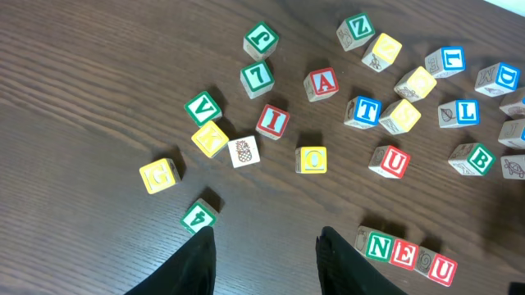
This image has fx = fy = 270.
Prompt: If the photo were rotated 180 degrees, which side of the yellow cube at column 310, row 155 would the yellow-faced cube at column 210, row 138 be on, right or left?
Response: Right.

Prompt: After the wrist spins the camera half a turn around its viewing axis, where would the yellow cube at column 310, row 155 be relative to the yellow-faced cube at column 210, row 138: left or right?
Response: Left.

